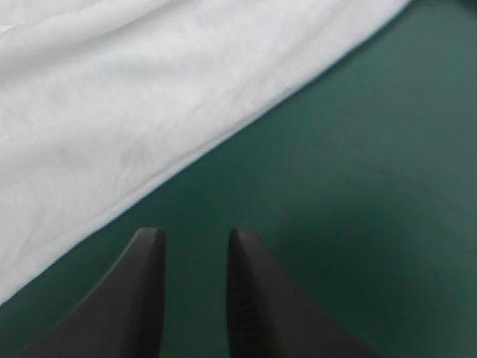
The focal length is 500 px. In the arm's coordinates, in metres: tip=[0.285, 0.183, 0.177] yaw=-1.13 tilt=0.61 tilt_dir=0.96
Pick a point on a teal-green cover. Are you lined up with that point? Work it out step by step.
Teal-green cover: pixel (371, 167)
Spot straight below the gripper: (265, 245)
Gap right in the picture ~ 0.043 m
Gap up in the picture ~ 0.033 m
Picture right, in the arm's axes = (cos(yaw), sin(yaw)) = (cos(-1.13), sin(-1.13)) = (0.427, -0.904)
Picture up, in the arm's axes = (-sin(yaw), cos(yaw)) = (0.904, 0.427)
Move = gap right * picture right + gap up * picture up = 0.043 * (0.427, -0.904) + 0.033 * (0.904, 0.427) = (0.048, -0.025) m
Goal = tip + move = (0.285, 0.183) + (0.048, -0.025) = (0.333, 0.158) m
Distance to move = sqrt(0.048**2 + (-0.025)**2) = 0.054 m
Lined up (within 0.02 m)? 0.054 >= 0.02, so no
